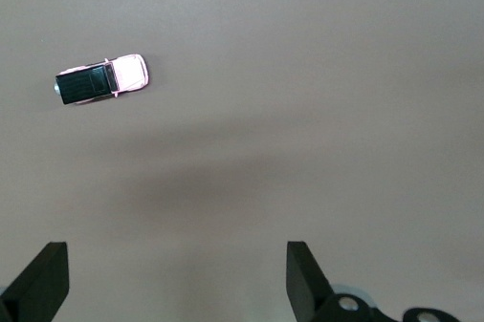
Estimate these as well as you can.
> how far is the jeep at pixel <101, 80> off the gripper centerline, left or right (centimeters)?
13.3 centimeters to the left
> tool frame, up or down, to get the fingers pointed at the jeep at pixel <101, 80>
up
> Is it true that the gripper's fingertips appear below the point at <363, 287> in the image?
no
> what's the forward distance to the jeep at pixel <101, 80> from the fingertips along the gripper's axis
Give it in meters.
~0.370 meters
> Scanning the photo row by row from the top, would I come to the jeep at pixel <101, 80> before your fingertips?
yes
